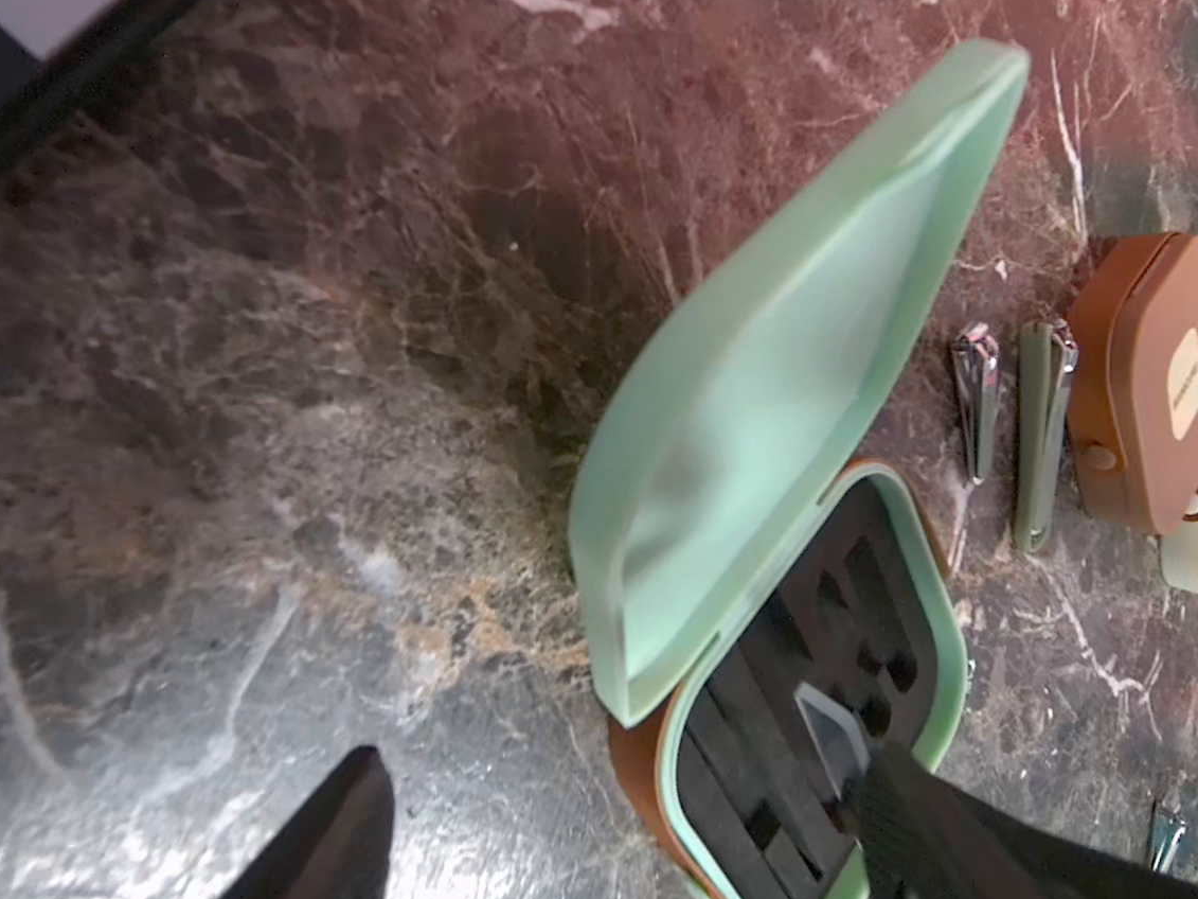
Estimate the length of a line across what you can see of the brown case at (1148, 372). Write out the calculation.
Physical span: about 12.2 cm
Edges: (1145, 530), (1151, 233)
Span in the image = sqrt((1151 - 1145)^2 + (530 - 233)^2) = 297 px
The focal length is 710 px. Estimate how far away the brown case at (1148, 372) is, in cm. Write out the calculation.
Depth = focal length * physical span / span in the image = 710 * 12.2 / 297 = 29.2 cm
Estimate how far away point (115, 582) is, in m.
0.11
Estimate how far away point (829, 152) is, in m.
0.21
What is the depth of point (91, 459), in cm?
11.0
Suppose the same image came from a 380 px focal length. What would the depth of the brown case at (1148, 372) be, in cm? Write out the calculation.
Depth = focal length * physical span / span in the image = 380 * 12.2 / 297 = 15.6 cm
